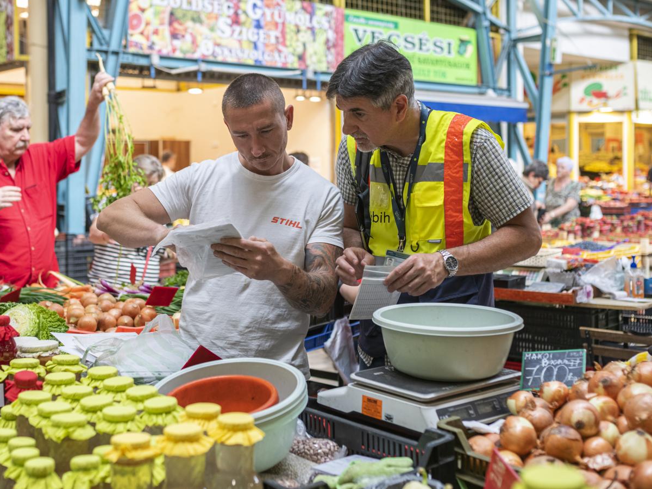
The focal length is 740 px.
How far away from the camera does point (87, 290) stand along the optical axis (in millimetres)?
4300

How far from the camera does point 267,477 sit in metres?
1.62

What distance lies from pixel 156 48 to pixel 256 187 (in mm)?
6634

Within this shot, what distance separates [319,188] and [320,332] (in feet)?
6.39

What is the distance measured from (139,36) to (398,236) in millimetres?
6688

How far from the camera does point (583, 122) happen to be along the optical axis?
1806 cm

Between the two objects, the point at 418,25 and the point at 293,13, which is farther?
the point at 418,25

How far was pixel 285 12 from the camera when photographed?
32.2ft

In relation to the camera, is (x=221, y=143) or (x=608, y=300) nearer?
(x=608, y=300)

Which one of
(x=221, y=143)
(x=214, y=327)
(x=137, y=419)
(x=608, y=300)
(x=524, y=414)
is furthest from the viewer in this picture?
(x=221, y=143)

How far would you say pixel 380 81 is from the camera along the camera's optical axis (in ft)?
7.67

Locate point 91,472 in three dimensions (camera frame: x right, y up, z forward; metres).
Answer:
(-0.42, -0.40, 1.28)

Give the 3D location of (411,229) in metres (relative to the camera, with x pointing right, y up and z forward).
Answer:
(0.30, 0.05, 2.62)

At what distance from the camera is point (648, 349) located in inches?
85.5

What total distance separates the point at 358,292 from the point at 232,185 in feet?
2.01

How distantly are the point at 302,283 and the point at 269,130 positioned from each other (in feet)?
1.65

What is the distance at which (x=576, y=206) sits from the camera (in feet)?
30.1

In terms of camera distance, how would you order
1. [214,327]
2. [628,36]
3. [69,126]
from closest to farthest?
1. [214,327]
2. [69,126]
3. [628,36]

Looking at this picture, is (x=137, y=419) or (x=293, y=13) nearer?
(x=137, y=419)

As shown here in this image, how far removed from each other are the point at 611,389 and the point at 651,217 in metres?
7.24

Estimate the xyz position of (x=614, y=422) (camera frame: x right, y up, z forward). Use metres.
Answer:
(0.63, -0.39, 1.65)

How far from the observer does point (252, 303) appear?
246 centimetres

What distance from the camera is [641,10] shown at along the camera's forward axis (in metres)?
17.6
